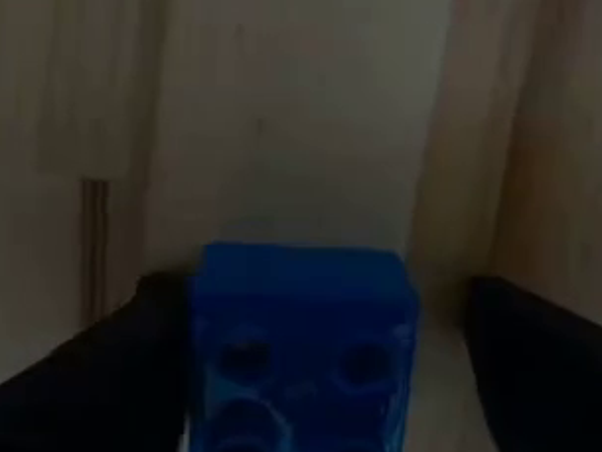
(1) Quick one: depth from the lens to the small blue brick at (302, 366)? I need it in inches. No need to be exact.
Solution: 3 in
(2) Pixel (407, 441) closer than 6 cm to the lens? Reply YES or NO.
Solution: NO
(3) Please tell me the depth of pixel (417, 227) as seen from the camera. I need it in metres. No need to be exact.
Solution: 0.09 m
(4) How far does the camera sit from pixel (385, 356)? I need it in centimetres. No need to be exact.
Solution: 8 cm
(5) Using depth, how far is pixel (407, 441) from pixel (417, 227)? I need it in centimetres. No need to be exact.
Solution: 4 cm
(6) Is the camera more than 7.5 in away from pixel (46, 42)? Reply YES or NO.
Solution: NO
